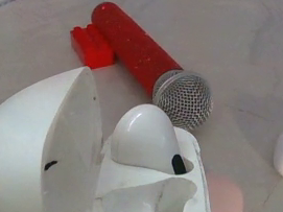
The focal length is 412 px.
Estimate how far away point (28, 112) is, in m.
0.06
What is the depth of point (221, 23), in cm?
53.1
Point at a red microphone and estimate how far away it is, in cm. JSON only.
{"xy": [139, 55], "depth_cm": 39.9}
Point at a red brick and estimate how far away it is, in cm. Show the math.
Position in the image: (90, 45)
Edges: (78, 54), (106, 40)
Size in the image = √((106 − 78)² + (54 − 40)²) = 31 px
True size ≈ 3.4 cm
Distance from the camera = focal length × true size ÷ size in the image = 412 × 3.4 ÷ 31 = 45.2 cm
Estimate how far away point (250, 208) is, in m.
0.29
